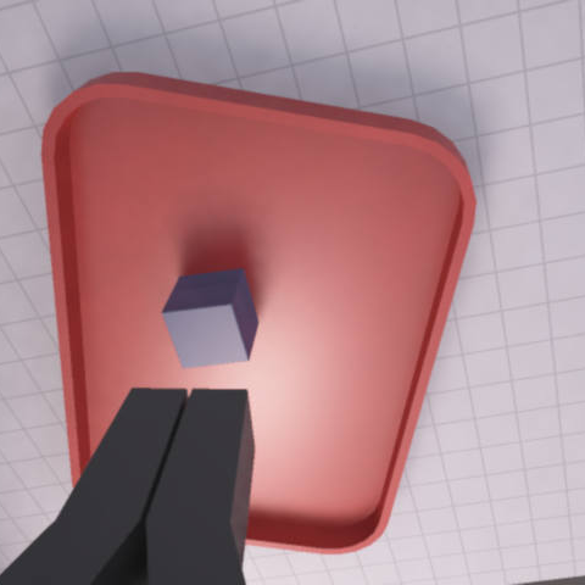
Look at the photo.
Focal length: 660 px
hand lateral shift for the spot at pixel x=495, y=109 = Right 3.3 inches
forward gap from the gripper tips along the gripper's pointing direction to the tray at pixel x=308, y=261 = 8.0 inches
